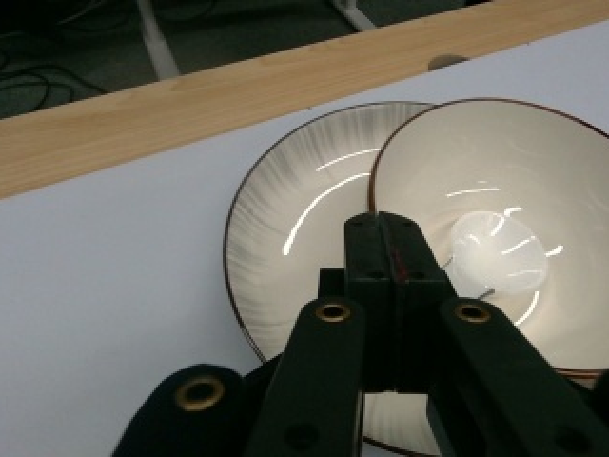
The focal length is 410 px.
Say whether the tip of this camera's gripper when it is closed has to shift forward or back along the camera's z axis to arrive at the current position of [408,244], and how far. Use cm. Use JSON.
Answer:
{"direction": "back", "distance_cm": 1.9}

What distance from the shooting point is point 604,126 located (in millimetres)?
269

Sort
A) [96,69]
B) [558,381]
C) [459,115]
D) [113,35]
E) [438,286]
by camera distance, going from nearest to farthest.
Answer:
[558,381]
[438,286]
[459,115]
[96,69]
[113,35]

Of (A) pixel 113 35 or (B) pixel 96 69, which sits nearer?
(B) pixel 96 69

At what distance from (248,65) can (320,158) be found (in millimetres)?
162

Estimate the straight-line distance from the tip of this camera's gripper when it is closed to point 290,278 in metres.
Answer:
0.085

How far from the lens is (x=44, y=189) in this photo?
236mm

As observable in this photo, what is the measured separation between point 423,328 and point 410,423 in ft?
0.256

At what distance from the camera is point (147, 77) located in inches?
53.82

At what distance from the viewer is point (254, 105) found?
0.312m

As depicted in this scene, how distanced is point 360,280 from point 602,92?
0.321 meters

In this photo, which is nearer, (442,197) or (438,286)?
(438,286)

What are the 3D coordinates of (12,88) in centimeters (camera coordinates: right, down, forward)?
(-88.2, -42.5, 132.0)

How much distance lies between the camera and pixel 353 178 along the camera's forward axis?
22.3 cm

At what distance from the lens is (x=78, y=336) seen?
0.188m

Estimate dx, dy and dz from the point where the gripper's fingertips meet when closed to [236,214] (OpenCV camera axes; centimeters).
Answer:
(-4.8, -1.4, 7.6)

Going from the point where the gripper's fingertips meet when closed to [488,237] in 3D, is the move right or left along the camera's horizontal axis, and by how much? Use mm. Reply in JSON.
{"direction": "right", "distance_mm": 64}

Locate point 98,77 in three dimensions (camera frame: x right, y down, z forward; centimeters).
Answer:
(-65.2, -48.1, 136.1)

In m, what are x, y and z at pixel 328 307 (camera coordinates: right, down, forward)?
(0.004, 0.014, 0.074)

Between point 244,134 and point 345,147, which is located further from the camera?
point 244,134

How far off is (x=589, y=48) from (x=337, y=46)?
21.1 cm

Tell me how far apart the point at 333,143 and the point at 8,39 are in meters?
1.707

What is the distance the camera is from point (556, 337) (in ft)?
0.510

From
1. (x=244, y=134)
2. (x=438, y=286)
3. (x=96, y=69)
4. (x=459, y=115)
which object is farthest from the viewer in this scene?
(x=96, y=69)

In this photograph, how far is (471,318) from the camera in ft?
0.226

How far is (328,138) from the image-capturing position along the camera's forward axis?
224 millimetres
